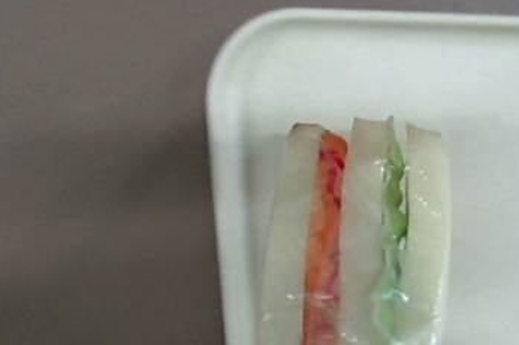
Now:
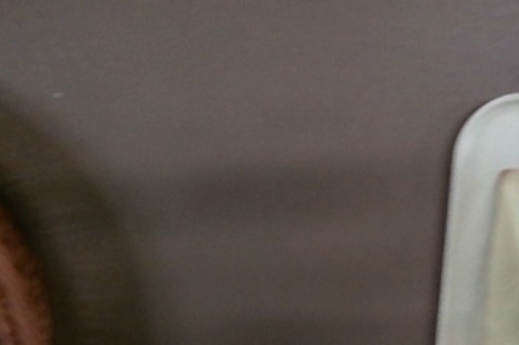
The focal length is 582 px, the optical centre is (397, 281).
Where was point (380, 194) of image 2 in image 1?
[123, 167]
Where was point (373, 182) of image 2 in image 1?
[109, 150]
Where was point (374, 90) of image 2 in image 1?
[85, 9]
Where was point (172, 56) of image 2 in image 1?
out of view
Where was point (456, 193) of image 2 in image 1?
[231, 160]
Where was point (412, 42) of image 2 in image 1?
out of view
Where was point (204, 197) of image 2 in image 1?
out of view
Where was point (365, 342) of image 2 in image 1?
out of view
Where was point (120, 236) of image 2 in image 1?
out of view
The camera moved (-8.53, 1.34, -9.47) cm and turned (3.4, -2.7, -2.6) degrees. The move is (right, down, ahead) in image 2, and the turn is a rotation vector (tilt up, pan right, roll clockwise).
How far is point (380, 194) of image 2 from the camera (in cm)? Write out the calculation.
In image 1: (123, 167)
Lens distortion: small
With the camera's turn undone = (123, 167) rotated by (-3.4, 2.7, 2.6) degrees = (163, 193)
Parallax in x = 163 − 380 = -217 px
Pixels from centre = 163 − 397 = -234 px
Depth = (focal length × move right − pixels from centre × move ahead) ÷ parallax = (582 × (-8.53) − (-234) × (-9.47)) ÷ (-217) = (-4964.46 − 2215.98) ÷ (-217) = -7180.44 ÷ (-217) = 33.1 cm
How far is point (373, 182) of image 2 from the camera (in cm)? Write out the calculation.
In image 1: (109, 150)
Lens distortion: small
With the camera's turn undone = (109, 150) rotated by (-3.4, 2.7, 2.6) degrees = (151, 176)
Parallax in x = 151 − 373 = -222 px
Pixels from centre = 151 − 397 = -246 px
Depth = (focal length × move right − pixels from centre × move ahead) ÷ parallax = (582 × (-8.53) − (-246) × (-9.47)) ÷ (-222) = (-4964.46 − 2329.62) ÷ (-222) = -7294.08 ÷ (-222) = 32.9 cm
